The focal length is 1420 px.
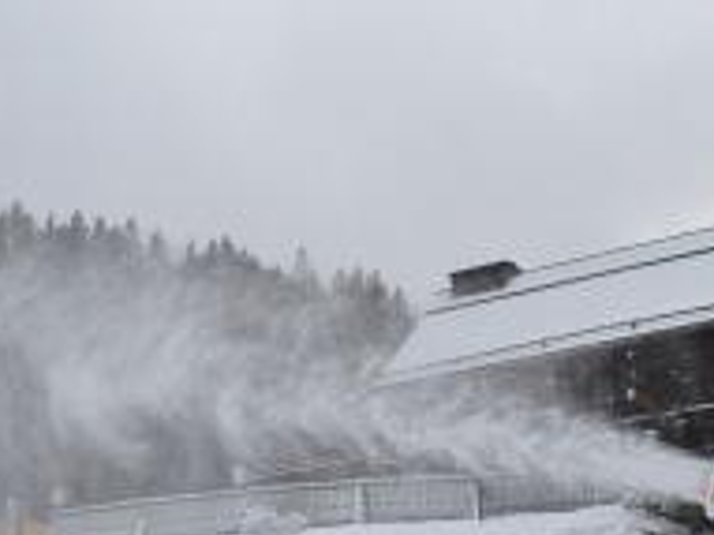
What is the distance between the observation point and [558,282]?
4047 centimetres

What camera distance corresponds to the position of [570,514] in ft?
92.5

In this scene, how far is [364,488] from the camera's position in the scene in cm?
2970

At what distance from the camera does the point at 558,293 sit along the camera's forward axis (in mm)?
39643

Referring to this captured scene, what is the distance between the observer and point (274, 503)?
29990mm

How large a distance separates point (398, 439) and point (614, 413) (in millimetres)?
5913

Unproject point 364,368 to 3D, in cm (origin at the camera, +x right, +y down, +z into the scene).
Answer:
(22, 308, 4328)

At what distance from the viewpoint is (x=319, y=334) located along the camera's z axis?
56.9m

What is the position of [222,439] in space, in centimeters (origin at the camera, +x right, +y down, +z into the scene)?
(-421, 538, 4415)

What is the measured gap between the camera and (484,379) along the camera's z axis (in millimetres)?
37799

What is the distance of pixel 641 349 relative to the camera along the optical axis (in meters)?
36.1

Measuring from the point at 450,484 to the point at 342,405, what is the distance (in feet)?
37.1

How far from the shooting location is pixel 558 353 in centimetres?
3647

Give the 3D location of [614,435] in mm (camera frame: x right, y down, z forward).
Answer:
(6426, 4206, 35641)
